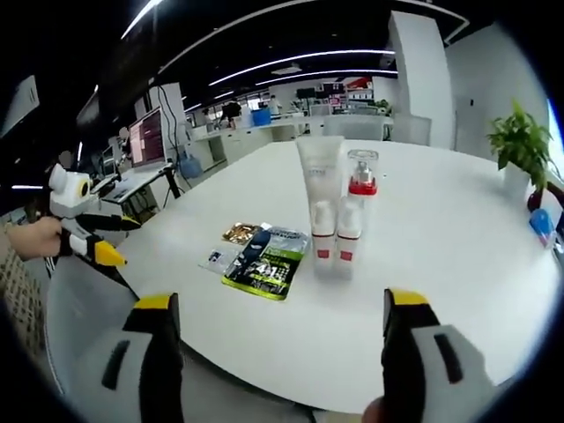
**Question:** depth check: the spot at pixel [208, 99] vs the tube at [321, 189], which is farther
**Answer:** The spot at pixel [208, 99]

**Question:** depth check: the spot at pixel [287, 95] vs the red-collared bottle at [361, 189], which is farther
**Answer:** The spot at pixel [287, 95]

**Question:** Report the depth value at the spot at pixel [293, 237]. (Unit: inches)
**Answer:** About 13.7 in

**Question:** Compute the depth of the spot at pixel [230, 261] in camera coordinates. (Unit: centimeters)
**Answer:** About 32.0 cm

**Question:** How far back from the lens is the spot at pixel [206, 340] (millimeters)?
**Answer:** About 189 mm

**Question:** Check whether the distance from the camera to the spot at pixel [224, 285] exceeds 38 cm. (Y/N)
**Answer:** N

